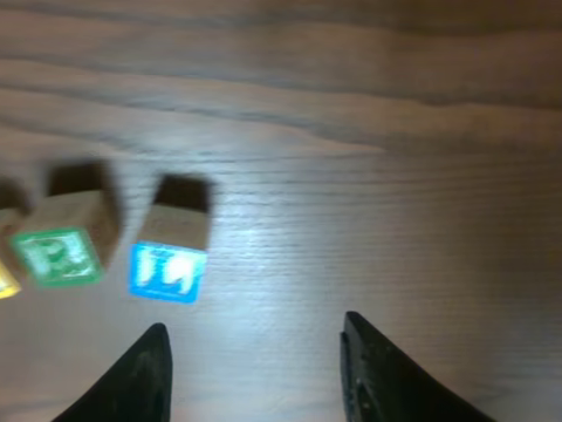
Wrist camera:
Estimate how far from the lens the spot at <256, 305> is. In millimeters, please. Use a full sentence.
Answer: Along the camera's viewing axis, the spot at <256, 305> is 215 millimeters out.
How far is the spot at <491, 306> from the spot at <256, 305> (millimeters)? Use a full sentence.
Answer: The segment joining the spot at <491, 306> and the spot at <256, 305> has a length of 132 millimeters.
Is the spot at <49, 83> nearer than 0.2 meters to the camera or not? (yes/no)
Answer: yes
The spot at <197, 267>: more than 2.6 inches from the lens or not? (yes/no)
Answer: yes
